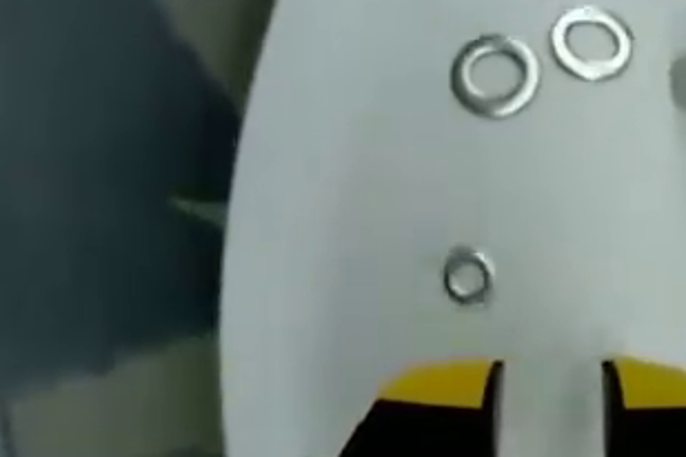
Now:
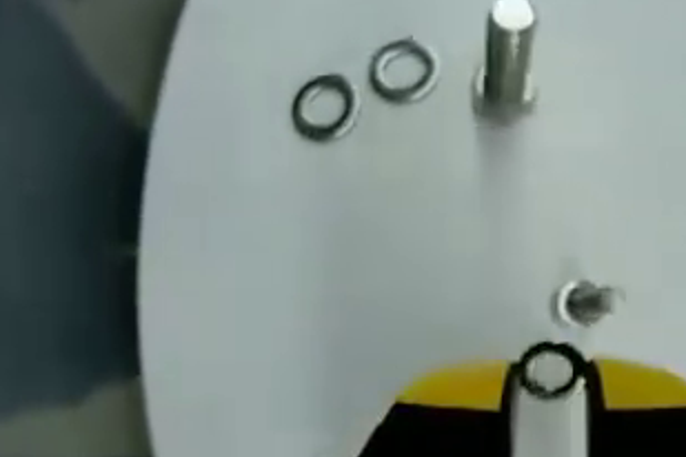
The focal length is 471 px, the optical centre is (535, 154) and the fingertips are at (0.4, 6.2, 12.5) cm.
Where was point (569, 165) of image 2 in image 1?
out of view
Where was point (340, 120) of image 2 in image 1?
[512, 94]
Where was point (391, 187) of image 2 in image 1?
[576, 179]
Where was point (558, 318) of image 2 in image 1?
out of view
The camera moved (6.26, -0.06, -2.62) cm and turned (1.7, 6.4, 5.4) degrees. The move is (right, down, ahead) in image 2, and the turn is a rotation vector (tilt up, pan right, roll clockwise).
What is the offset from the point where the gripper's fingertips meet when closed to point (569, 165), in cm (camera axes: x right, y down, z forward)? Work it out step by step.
In image 1: out of view, so can't triangulate
Depth by eye ≈ 21.9 cm
Right of the camera = (x - centre x) × depth / focal length = (569 - 535) × 21.9 / 471 = 1.6 cm
Down from the camera = (y - centre y) × depth / focal length = (165 - 154) × 21.9 / 471 = 0.5 cm
Offset = (right, down, depth) - fingertips = (1.6, 0.5, 21.9) - (0.4, 6.2, 12.5) = (1.2, -5.7, 9.4) cm
Is that point where the fingertips would close? no
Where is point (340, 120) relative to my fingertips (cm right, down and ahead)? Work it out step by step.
In image 1: (512, 94)
Lens distortion: too large to triangulate
Depth by eye ≈ 21.2 cm
Right of the camera ≈ -9.4 cm
Down from the camera ≈ -1.6 cm
Offset = (right, down, depth) - fingertips = (-9.4, -1.6, 21.2) - (0.4, 6.2, 12.5) = (-9.8, -7.8, 8.7) cm
Is that point where the fingertips would close? no
